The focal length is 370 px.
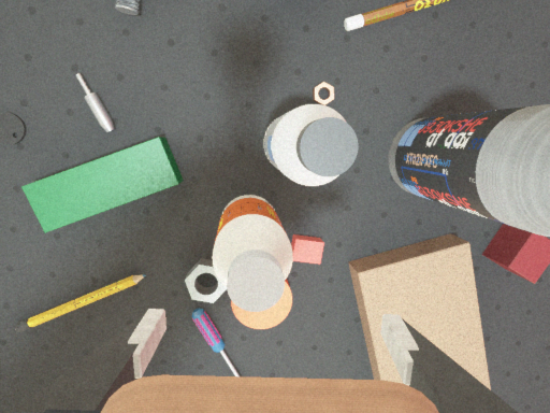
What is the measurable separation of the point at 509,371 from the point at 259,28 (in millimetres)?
415

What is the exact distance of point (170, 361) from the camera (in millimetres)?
343

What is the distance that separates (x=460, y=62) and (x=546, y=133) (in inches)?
6.82

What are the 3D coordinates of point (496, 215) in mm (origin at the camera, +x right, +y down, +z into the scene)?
(125, 5, 206)

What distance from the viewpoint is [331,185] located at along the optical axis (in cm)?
32.6

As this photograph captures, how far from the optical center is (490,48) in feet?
1.041

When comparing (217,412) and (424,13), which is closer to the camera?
(217,412)

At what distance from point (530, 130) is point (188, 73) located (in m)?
0.239

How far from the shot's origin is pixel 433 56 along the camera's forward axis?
1.030 feet

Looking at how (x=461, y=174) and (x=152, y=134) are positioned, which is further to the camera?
(x=152, y=134)

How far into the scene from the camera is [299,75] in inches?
12.06

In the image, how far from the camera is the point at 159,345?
339 millimetres

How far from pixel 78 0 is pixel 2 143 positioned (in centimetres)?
12.8

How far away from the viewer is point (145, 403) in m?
0.066

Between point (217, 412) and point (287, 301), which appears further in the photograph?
point (287, 301)

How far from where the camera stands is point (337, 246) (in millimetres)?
337

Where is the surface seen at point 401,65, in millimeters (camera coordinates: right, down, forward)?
(108, -121, 313)
